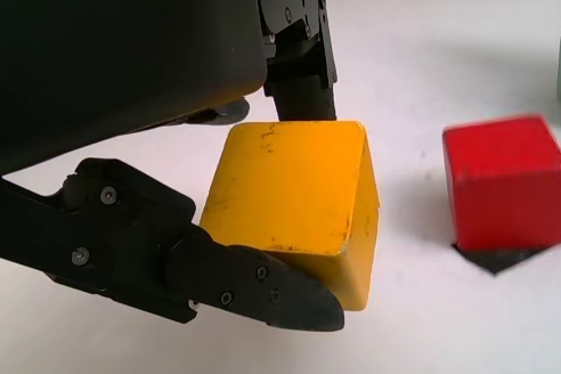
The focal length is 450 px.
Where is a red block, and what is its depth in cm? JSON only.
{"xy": [507, 169], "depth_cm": 20.0}
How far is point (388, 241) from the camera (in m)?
0.252
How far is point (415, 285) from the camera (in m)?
0.227
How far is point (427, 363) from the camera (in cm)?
19.7
